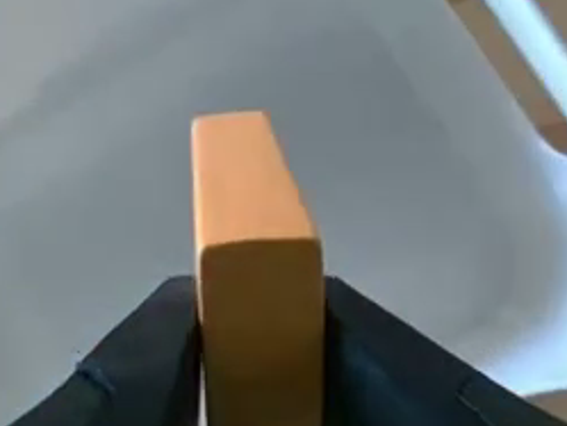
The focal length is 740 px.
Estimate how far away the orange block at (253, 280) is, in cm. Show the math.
True size: about 1.5 cm
Endpoints: (196, 283), (321, 278)
Size in pixels = sqrt((321 - 196)^2 + (283 - 278)^2) = 125 px
Depth = focal length * true size / size in pixels = 740 * 1.5 / 125 = 8.9 cm
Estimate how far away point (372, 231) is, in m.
0.226
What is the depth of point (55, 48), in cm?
21.7
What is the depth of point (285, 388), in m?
0.092
